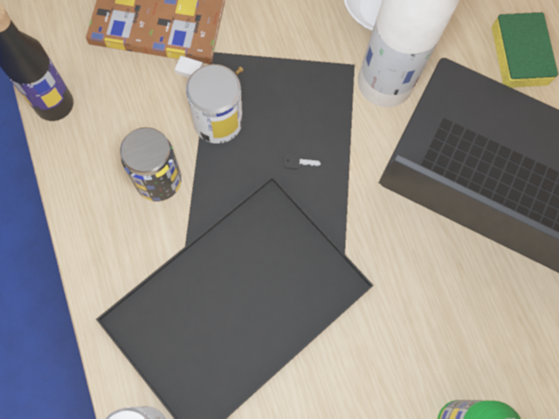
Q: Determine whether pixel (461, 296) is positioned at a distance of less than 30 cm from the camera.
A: no
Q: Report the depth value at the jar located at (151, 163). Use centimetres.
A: 78.1 cm
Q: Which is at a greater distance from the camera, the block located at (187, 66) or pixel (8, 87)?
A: pixel (8, 87)
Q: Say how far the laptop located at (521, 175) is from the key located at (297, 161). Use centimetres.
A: 33.2 cm
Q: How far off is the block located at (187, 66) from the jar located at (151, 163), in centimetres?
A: 22.9 cm
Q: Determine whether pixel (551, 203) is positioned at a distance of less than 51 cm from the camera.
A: no
